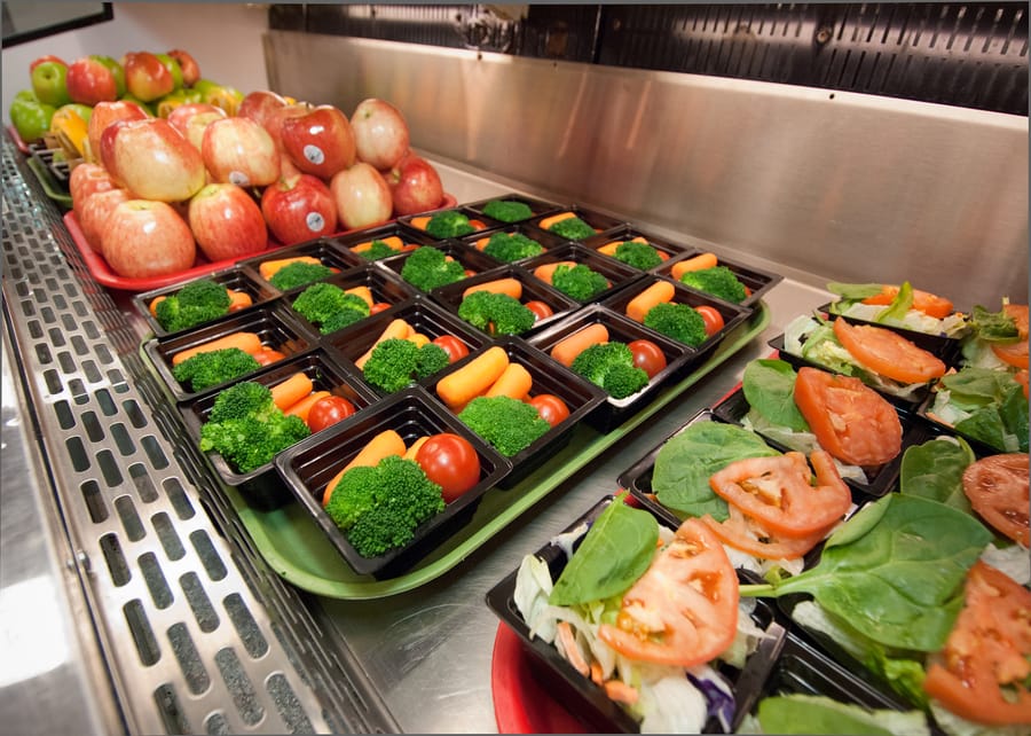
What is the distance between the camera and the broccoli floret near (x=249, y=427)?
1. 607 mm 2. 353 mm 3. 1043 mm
2. 353 mm
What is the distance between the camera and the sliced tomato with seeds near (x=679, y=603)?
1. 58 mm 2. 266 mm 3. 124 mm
2. 266 mm
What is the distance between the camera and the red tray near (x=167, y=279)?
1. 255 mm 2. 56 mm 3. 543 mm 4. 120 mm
3. 543 mm
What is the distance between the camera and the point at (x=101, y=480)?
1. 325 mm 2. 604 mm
1. 325 mm
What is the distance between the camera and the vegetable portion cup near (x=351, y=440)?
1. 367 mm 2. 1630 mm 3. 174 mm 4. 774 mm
1. 367 mm
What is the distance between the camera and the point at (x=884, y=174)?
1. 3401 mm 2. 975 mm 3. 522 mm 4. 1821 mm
3. 522 mm
